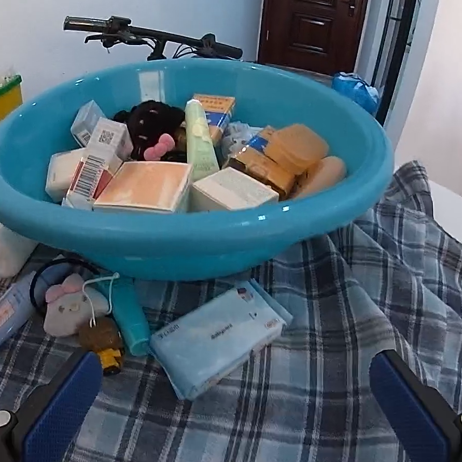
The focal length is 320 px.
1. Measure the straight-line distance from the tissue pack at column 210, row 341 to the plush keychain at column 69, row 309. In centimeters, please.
9.1 centimeters
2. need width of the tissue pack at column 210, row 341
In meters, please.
0.042 meters
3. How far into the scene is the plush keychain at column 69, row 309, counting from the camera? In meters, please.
0.180 meters
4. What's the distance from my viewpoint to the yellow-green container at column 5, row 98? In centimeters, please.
35.8 centimeters
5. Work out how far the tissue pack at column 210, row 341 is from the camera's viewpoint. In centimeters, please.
17.8 centimeters
